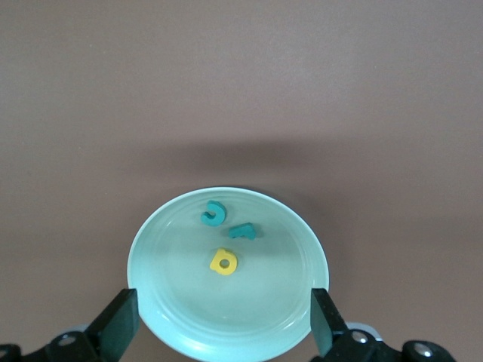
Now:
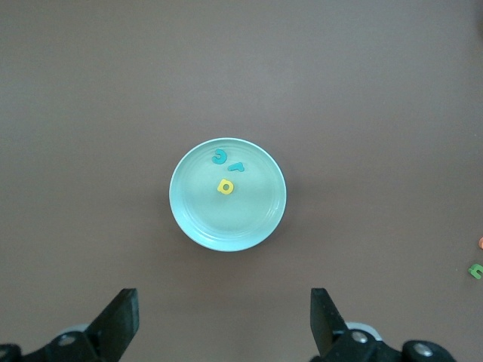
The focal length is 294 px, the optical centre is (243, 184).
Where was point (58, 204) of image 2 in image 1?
out of view
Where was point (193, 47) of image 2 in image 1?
[165, 12]
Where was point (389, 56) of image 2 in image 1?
out of view
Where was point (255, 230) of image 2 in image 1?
[272, 331]
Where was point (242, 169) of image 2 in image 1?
[253, 235]
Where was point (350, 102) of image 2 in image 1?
[458, 119]
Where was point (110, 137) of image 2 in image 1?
[29, 175]
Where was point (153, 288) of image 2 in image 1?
out of view
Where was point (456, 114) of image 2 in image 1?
out of view
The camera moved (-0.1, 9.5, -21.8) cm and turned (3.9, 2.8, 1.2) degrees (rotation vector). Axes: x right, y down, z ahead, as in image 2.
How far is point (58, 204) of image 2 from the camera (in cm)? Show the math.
Same point in image 1: out of view, so can't triangulate
Depth by eye: about 51.8 cm
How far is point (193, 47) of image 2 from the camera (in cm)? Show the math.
Same point in image 1: (165, 12)
Lens distortion: small
Without the rotation = (165, 12) rotated by (-3.9, -2.8, -1.2) degrees = (149, 37)
Disparity in x = 149 - 193 = -44 px
Pixels from centre = 149 - 243 = -94 px
Depth = (focal length * move right - pixels from centre * move ahead) / disparity = (294 * (-0.1) - (-94) * (-21.8)) / (-44) = (-29.4 - 2049.2) / (-44) = -2078.6 / (-44) = 47.2 cm
